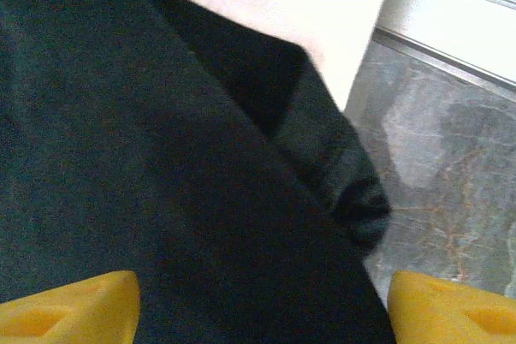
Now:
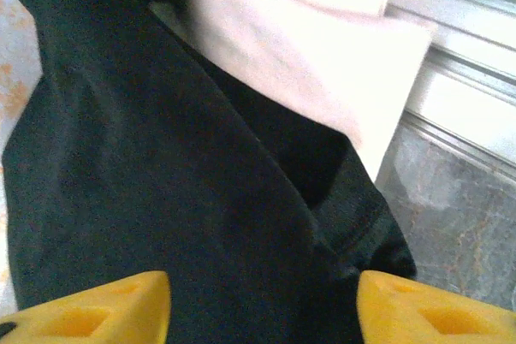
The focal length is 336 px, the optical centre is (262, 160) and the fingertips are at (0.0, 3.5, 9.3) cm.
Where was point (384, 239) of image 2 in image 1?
[354, 175]
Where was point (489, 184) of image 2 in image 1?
[482, 103]
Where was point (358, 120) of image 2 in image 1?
[319, 33]
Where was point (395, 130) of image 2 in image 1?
[367, 48]
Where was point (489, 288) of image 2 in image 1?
[481, 230]
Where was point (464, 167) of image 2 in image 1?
[451, 85]
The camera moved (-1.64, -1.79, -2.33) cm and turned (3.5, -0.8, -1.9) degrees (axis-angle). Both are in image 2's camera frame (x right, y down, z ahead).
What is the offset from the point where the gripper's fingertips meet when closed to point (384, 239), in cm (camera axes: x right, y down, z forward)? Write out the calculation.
Match in image 1: (354, 175)
Lens distortion: small
Corrected for the turn = (354, 175) rotated by (-3.5, 0.8, 1.9) degrees = (359, 199)
Shift in y = 199 - 239 = -40 px
Pixels from centre = 199 - 160 = 39 px
Depth = (focal length * move down - pixels from centre * move ahead) / shift = (336 * (-1.79) - 39 * (-2.33)) / (-40) = (-601.44 - (-90.87)) / (-40) = -510.57 / (-40) = 12.8 cm
Right of the camera = (x - centre x) * depth / focal length = (384 - 262) * 12.8 / 336 = 4.6 cm
Down from the camera = (y - centre y) * depth / focal length = (239 - 160) * 12.8 / 336 = 3.0 cm
Offset = (right, down, depth) - fingertips = (4.6, 3.0, 12.8) - (0.0, 3.5, 9.3) = (4.6, -0.5, 3.5) cm
Between the fingers? no
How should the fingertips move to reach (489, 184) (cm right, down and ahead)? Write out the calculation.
Match in image 1: (482, 103)
Lens distortion: small
Corrected for the turn = (482, 103) rotated by (-3.5, 0.8, 1.9) degrees = (488, 131)
Shift in y = 131 - 184 = -53 px
Pixels from centre = 131 - 160 = -29 px
Depth = (focal length * move down - pixels from centre * move ahead) / shift = (336 * (-1.79) - (-29) * (-2.33)) / (-53) = (-601.44 - 67.57) / (-53) = -669.01 / (-53) = 12.6 cm
Right of the camera = (x - centre x) * depth / focal length = (489 - 262) * 12.6 / 336 = 8.5 cm
Down from the camera = (y - centre y) * depth / focal length = (184 - 160) * 12.6 / 336 = 0.9 cm
Offset = (right, down, depth) - fingertips = (8.5, 0.9, 12.6) - (0.0, 3.5, 9.3) = (8.5, -2.6, 3.3) cm
Between the fingers? no
